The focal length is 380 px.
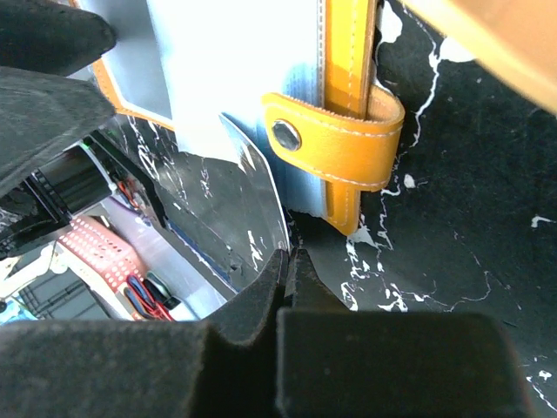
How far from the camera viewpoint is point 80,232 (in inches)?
32.11

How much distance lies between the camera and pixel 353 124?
89 millimetres

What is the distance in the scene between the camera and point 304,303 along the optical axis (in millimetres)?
87

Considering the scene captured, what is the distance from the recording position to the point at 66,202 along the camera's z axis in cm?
39.2

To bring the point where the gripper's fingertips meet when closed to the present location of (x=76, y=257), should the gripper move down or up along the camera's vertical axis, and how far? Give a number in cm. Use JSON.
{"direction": "down", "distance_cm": 7.5}

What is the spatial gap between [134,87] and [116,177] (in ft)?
0.797

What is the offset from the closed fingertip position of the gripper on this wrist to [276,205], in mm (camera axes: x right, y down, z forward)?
(-5, -20, 13)

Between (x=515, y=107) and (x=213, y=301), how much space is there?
0.419 m

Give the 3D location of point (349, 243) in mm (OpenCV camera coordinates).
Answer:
(29, 14, 152)

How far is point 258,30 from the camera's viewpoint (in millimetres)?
109

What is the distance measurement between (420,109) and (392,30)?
0.020m

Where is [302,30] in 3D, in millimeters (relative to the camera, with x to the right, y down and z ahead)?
(6, -46, 97)

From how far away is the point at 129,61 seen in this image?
17.9 cm

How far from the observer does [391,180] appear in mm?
113

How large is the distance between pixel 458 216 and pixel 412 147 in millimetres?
23

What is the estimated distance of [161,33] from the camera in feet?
0.487

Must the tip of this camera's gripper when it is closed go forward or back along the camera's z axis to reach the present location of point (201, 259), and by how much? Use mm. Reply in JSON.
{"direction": "forward", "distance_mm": 213}

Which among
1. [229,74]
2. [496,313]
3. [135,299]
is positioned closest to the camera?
[496,313]

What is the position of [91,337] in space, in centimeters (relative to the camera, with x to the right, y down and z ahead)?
(-1.6, 1.1, 3.3)

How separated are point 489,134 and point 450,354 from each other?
68 mm

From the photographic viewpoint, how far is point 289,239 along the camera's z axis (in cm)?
17.9

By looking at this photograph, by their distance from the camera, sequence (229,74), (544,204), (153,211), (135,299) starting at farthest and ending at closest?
(135,299) → (153,211) → (229,74) → (544,204)

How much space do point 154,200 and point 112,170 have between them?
7.1cm

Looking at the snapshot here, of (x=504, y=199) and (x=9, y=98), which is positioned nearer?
(x=504, y=199)

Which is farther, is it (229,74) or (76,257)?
(76,257)

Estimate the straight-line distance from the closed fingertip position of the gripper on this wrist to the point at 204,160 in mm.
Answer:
95
